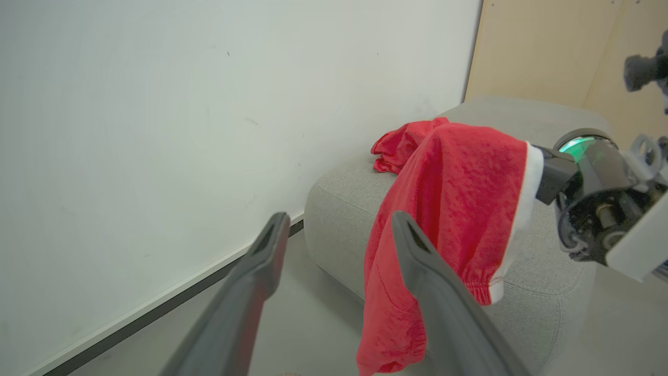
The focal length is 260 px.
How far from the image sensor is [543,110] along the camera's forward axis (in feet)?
2.782

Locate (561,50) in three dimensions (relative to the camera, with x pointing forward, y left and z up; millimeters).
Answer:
(1184, -1095, 723)

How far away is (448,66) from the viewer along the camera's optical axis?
134.4 cm

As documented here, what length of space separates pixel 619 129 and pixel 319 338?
1673mm

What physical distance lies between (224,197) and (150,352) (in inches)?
16.77

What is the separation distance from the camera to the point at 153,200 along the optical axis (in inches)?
22.87

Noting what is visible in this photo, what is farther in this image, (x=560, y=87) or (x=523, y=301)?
(x=560, y=87)

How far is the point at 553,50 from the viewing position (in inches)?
47.25

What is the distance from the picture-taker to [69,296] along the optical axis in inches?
20.51

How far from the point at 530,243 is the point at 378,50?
82.7cm

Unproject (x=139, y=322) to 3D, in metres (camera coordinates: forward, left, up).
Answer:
(0.649, 0.522, -0.329)

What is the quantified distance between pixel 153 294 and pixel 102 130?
0.429m

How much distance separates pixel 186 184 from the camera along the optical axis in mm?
623

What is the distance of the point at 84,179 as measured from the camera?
0.478 metres

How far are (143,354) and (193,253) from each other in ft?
0.874

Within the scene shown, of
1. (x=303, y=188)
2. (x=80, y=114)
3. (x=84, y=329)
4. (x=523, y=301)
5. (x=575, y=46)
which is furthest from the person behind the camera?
(x=575, y=46)

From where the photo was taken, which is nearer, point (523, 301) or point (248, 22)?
point (523, 301)

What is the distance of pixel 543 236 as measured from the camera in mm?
401

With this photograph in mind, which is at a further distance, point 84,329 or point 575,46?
point 575,46

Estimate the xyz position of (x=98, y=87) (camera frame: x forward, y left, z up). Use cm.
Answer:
(44.8, 43.9, 20.5)

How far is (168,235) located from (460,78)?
1683mm

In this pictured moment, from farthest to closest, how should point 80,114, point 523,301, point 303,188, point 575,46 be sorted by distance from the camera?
point 575,46 > point 303,188 > point 80,114 > point 523,301

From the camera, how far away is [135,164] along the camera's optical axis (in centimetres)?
53.3
